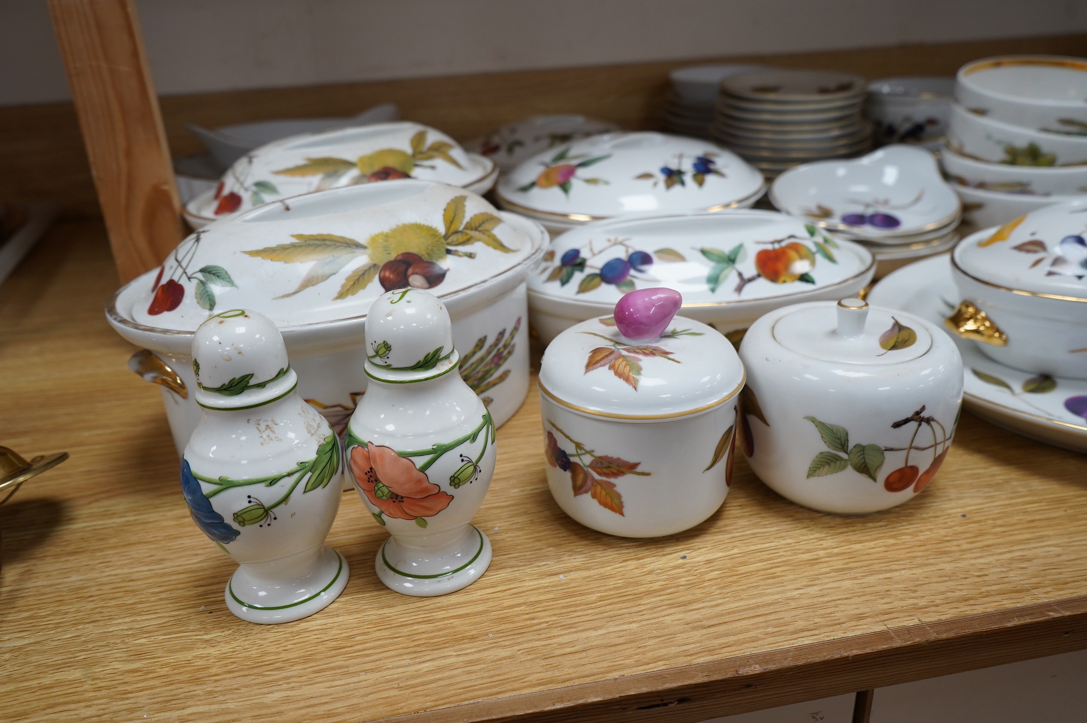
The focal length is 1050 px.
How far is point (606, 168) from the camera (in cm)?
70.2
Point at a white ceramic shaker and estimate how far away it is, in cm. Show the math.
Pixel: (262, 472)
Opposite edges: (230, 311), (292, 620)
Span in pixels = √((292 − 230)² + (620 − 311)²) = 315 px
Physical span ≈ 13.1 cm
Distance = focal length × physical span ÷ span in pixels = 1050 × 13.1 ÷ 315 = 43.7 cm
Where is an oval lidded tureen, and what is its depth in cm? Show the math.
Pixel: (342, 285)
Opposite edges: (107, 311), (534, 265)
Span in pixels = √((534 − 107)² + (311 − 265)²) = 429 px
Physical span ≈ 21.5 cm
Distance = focal length × physical span ÷ span in pixels = 1050 × 21.5 ÷ 429 = 52.6 cm
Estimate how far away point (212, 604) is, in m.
0.482
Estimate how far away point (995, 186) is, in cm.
74.7
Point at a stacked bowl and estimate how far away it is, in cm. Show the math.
Pixel: (876, 203)
Opposite edges: (772, 186), (961, 219)
Span in pixels = √((961 − 772)² + (219 − 186)²) = 192 px
Physical span ≈ 14.2 cm
Distance = focal length × physical span ÷ span in pixels = 1050 × 14.2 ÷ 192 = 77.7 cm
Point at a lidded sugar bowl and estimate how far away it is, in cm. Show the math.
Pixel: (639, 416)
Opposite edges: (633, 536), (650, 288)
Span in pixels = √((650 − 633)² + (536 − 288)²) = 249 px
Physical span ≈ 11.6 cm
Distance = focal length × physical span ÷ span in pixels = 1050 × 11.6 ÷ 249 = 48.9 cm
